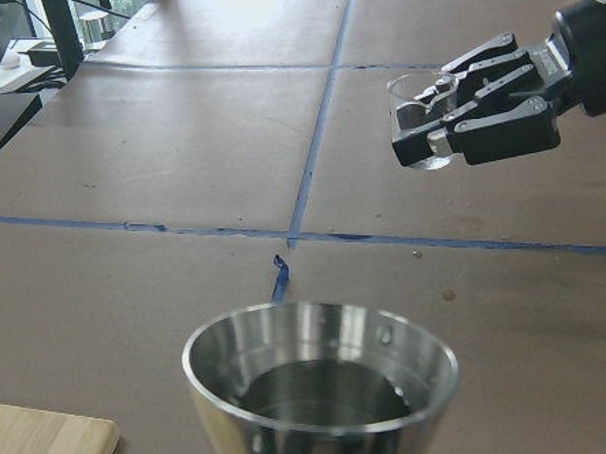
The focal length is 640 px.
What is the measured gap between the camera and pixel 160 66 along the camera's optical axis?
0.975 meters

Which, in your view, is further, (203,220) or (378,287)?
(203,220)

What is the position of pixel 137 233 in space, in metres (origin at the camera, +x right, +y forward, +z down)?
(-0.167, 0.633, 0.006)

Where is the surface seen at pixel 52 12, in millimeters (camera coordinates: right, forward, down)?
(-414, 1028, -355)

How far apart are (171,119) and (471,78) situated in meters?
0.473

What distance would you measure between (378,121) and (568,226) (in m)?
0.273

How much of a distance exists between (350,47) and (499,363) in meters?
0.635

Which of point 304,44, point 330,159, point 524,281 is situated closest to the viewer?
point 524,281

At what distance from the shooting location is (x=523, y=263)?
1.867 ft

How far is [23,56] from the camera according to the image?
129.2 cm

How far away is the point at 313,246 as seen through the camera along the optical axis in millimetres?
602

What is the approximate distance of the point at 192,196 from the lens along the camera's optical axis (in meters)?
0.681

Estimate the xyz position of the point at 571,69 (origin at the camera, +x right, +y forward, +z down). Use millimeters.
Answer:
(157, 385, -93)

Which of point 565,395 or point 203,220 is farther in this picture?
point 203,220

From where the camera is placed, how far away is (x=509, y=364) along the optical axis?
48.0 cm

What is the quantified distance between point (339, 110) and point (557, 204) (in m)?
0.302

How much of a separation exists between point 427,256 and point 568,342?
13.8 cm

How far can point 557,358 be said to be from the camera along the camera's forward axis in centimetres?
48.3

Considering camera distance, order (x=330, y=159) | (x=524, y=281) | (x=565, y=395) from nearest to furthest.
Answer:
1. (x=565, y=395)
2. (x=524, y=281)
3. (x=330, y=159)

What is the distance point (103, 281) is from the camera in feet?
1.889

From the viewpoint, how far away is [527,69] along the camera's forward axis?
408 millimetres

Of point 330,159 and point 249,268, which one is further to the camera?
point 330,159

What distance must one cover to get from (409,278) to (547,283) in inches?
4.44
